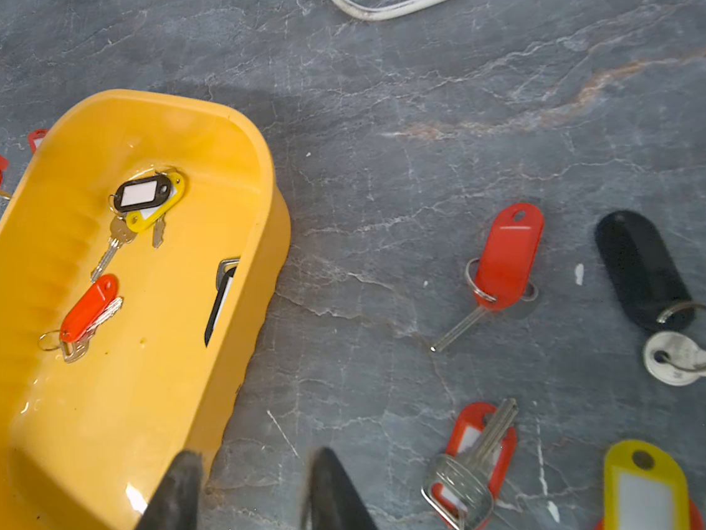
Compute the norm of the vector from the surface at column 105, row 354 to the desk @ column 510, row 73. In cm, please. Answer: That's roughly 28.0 centimeters.
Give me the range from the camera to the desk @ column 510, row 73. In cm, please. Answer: Approximately 24.2 centimeters.
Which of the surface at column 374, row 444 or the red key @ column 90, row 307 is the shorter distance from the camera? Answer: The closer one is the surface at column 374, row 444.
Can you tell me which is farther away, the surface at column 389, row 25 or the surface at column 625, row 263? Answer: That would be the surface at column 389, row 25.
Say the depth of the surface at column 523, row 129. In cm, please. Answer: The surface at column 523, row 129 sits about 23.4 centimeters away.
